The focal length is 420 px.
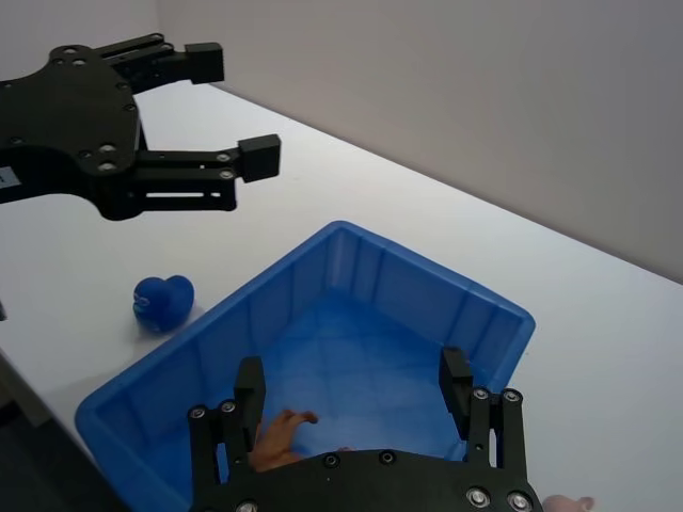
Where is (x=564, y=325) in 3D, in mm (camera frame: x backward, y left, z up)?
(-394, -213, -66)

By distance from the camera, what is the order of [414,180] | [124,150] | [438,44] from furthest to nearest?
[414,180]
[438,44]
[124,150]

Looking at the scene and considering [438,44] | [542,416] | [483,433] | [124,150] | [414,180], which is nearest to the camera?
[483,433]

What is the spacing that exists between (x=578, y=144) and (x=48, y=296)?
1.811 ft

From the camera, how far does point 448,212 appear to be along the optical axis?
523mm

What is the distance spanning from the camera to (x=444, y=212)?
52.2cm

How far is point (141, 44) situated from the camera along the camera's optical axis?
20.4cm

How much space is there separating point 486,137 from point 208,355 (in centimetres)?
42.6

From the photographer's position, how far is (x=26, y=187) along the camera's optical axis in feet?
0.53

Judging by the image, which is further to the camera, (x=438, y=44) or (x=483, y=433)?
(x=438, y=44)

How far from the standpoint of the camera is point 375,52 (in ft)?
1.84

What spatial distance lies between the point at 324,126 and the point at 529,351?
1.508 ft

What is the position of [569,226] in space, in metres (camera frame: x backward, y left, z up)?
(-0.512, -0.283, 0.036)

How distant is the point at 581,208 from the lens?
0.49 meters

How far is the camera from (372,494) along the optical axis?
0.333 feet

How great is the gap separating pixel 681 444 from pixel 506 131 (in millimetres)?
354

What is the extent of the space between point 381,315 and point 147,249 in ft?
0.79

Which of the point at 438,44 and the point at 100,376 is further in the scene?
the point at 438,44

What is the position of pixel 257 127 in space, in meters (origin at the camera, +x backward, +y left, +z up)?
(-0.653, 0.125, 0.201)

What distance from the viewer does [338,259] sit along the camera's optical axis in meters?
0.37

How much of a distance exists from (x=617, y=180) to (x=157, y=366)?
0.49 m

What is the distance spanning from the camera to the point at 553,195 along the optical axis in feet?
1.66
